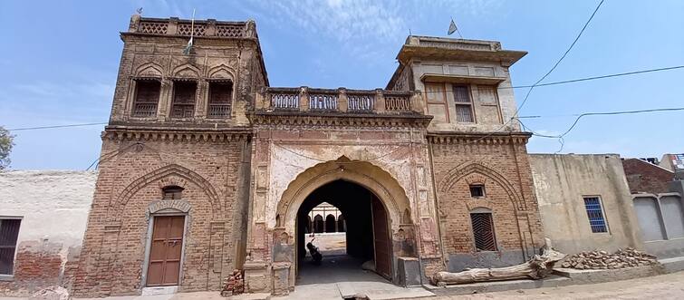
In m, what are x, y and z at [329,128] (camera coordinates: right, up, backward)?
(-0.40, 0.69, -9.64)

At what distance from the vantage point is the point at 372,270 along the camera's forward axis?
1126 cm

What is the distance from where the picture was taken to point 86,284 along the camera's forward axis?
8.29 meters

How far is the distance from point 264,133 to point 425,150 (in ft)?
16.8

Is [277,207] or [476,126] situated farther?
[476,126]

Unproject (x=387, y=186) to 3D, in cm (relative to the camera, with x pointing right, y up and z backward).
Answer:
(148, -118, -989)

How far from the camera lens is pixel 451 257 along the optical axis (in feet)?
32.0

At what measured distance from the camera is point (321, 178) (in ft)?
31.8

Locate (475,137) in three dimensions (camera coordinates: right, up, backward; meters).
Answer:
(4.78, 0.46, -10.90)

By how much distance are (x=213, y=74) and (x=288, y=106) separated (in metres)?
3.36

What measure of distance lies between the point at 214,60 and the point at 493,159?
1071cm

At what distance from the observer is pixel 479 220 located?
10.3 metres

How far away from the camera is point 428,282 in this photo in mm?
8688

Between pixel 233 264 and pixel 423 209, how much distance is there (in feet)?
19.3

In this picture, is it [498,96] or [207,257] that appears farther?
[498,96]

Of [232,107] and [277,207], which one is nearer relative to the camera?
[277,207]

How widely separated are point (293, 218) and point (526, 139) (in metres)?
8.89

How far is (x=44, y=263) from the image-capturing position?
27.6 feet

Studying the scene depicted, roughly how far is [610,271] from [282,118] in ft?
36.4

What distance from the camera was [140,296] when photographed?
827 cm

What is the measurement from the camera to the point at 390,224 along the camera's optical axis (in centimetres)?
968
